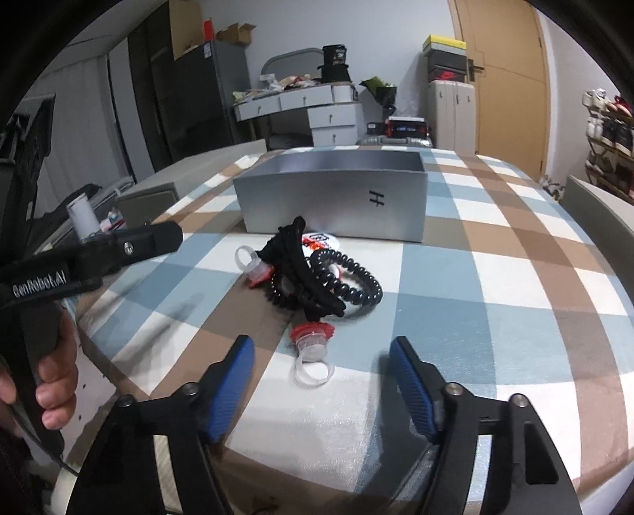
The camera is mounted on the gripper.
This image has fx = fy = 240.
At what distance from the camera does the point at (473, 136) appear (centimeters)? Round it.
119 centimeters.
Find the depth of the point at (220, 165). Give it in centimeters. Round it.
52 centimeters.
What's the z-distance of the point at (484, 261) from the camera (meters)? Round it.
0.18 meters.
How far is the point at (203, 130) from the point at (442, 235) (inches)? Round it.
90 inches.
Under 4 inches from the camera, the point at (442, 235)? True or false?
False.
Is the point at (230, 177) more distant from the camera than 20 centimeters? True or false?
True.
